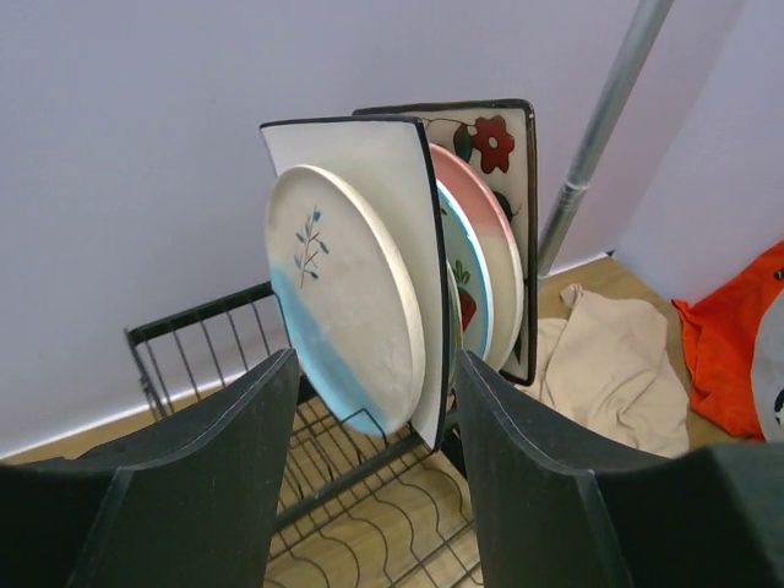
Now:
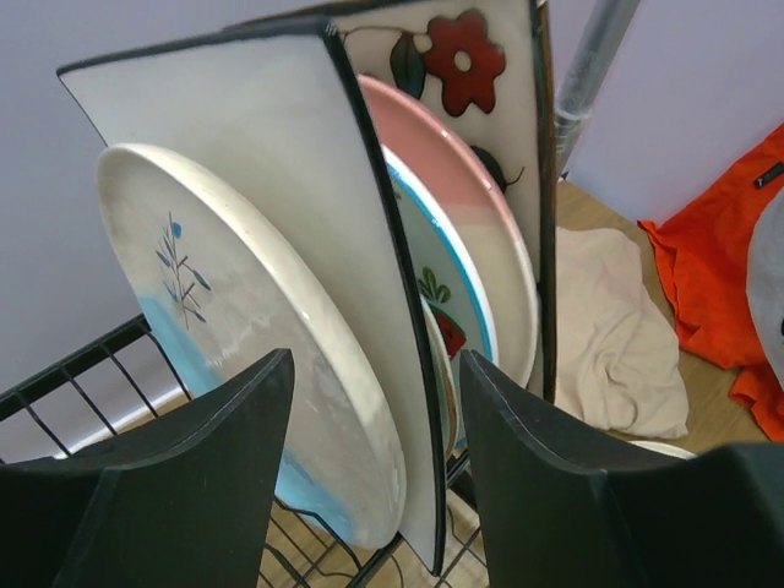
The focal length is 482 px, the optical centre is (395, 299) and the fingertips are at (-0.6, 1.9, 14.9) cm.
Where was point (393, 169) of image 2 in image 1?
[446, 199]
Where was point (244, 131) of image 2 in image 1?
[366, 164]
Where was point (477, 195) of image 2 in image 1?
[492, 218]
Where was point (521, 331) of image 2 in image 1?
[511, 309]
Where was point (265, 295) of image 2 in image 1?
[363, 251]
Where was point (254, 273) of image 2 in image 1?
[360, 238]
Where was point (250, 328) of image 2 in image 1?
[348, 276]
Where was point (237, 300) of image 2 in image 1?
[344, 258]
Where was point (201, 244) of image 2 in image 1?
[330, 224]
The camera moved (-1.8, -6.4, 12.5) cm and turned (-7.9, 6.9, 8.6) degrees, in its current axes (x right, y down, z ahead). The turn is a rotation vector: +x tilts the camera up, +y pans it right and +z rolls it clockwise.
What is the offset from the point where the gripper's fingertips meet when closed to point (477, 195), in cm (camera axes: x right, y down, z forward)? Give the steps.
Match in image 1: (492, 218)
Lens distortion: small
Corrected for the turn = (492, 218) rotated by (7.9, -6.9, -8.6) degrees = (417, 140)
Parallax in x = 417 - 477 = -60 px
Pixels from centre = 417 - 395 = 22 px
Depth = (focal length * move right - pixels from centre * move ahead) / parallax = (482 * (-1.8) - 22 * 12.5) / (-60) = (-867.6 - 275) / (-60) = -1142.6 / (-60) = 19.0 cm
Right of the camera = (x - centre x) * depth / focal length = (477 - 395) * 19.0 / 482 = 3.2 cm
Down from the camera = (y - centre y) * depth / focal length = (195 - 299) * 19.0 / 482 = -4.1 cm
Offset = (right, down, depth) - fingertips = (3.2, -4.1, 19.0) - (-0.6, 1.9, 14.9) = (3.8, -6.0, 4.1) cm
Between the fingers? no
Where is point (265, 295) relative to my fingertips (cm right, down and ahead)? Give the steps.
Match in image 1: (363, 251)
Lens distortion: small
Corrected for the turn = (363, 251) rotated by (7.9, -6.9, -8.6) degrees = (290, 191)
Parallax in y = 191 - 295 = -104 px
Pixels from centre = 191 - 299 = -108 px
Depth = (focal length * move down - pixels from centre * move ahead) / parallax = (482 * (-6.4) - (-108) * 12.5) / (-104) = (-3084.8 - (-1350)) / (-104) = -1734.8 / (-104) = 16.7 cm
Right of the camera = (x - centre x) * depth / focal length = (265 - 395) * 16.7 / 482 = -4.5 cm
Down from the camera = (y - centre y) * depth / focal length = (295 - 299) * 16.7 / 482 = -0.1 cm
Offset = (right, down, depth) - fingertips = (-4.5, -0.1, 16.7) - (-0.6, 1.9, 14.9) = (-3.9, -2.0, 1.8) cm
Between the fingers? no
